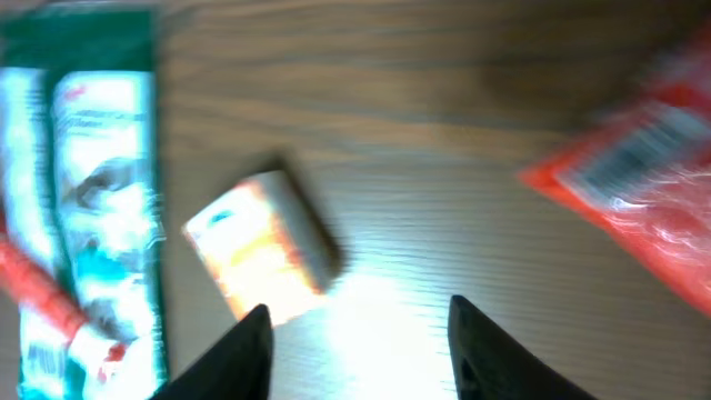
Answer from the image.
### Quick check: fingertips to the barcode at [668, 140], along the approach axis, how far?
5.2 centimeters.

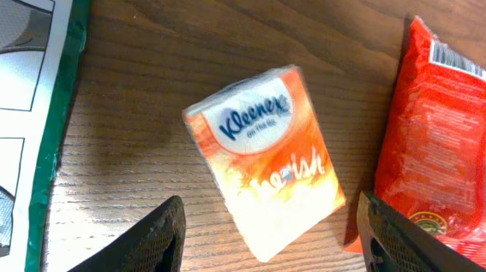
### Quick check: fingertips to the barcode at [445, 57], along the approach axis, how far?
11.0 centimeters.

